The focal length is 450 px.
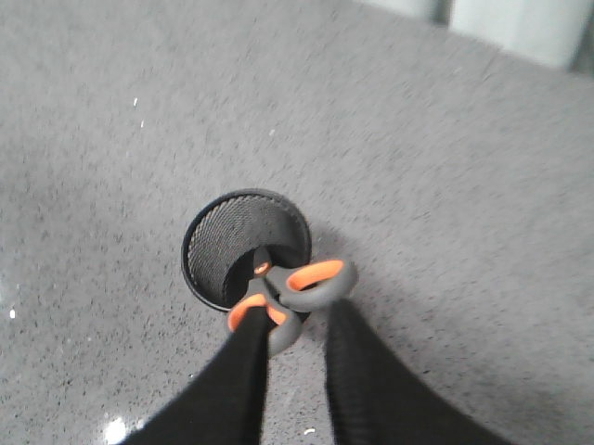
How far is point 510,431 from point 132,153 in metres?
0.41

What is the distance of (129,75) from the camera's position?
0.52 m

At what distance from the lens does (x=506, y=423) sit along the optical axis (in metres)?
0.32

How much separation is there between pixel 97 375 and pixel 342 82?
358mm

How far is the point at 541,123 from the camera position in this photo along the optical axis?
430 millimetres

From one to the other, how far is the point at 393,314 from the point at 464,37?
310 millimetres

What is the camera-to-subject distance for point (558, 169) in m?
0.41

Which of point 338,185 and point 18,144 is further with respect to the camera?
point 18,144

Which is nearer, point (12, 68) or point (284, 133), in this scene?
point (284, 133)

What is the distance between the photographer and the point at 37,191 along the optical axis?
0.46 m

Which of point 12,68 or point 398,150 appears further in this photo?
point 12,68

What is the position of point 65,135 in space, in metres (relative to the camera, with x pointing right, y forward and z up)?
(-0.252, 0.492, 0.083)

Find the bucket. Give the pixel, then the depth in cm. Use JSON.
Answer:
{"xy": [206, 233], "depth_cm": 33.0}

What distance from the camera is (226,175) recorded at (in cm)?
44.7

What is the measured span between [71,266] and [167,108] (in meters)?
0.19

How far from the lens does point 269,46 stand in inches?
20.29

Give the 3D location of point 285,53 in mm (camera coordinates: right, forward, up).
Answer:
(-17, 508, 178)

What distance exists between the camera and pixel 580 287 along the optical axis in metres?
0.36
